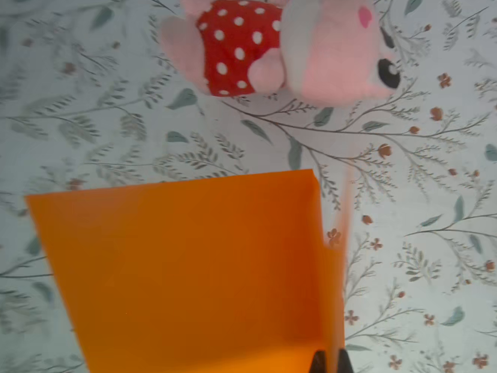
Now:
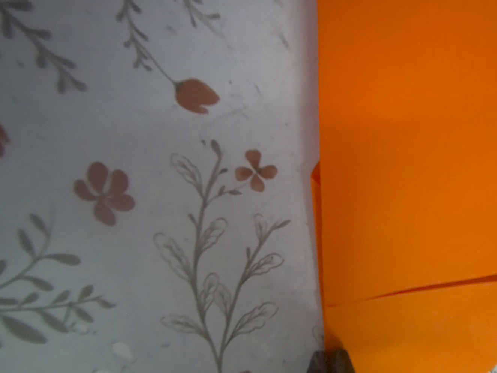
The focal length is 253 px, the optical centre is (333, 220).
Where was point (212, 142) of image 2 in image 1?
[367, 232]
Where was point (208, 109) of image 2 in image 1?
[369, 224]
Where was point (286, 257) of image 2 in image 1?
[377, 273]
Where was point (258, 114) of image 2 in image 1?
[382, 229]
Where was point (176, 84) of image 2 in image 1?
[363, 215]
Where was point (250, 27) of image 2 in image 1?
[387, 208]
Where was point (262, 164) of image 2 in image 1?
[379, 243]
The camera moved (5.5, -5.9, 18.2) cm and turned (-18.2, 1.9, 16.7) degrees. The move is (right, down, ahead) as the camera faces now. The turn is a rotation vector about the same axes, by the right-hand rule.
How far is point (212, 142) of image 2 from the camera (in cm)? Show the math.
Same point in image 1: (367, 232)
Lens distortion: small
Without the rotation = (367, 232) rotated by (18.2, -1.9, -16.7) degrees = (350, 142)
Shift in x = 350 - 212 = 138 px
Pixels from centre = 350 - 333 = 17 px
Depth = (focal length * move right - pixels from centre * move ahead) / shift = (253 * 5.5 - 17 * 18.2) / 138 = (1391.5 - 309.4) / 138 = 1082.1 / 138 = 7.8 cm
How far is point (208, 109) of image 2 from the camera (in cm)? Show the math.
Same point in image 1: (369, 224)
Lens distortion: small, but non-square pixels can throw off triangulation
Depth by eye: about 7.7 cm
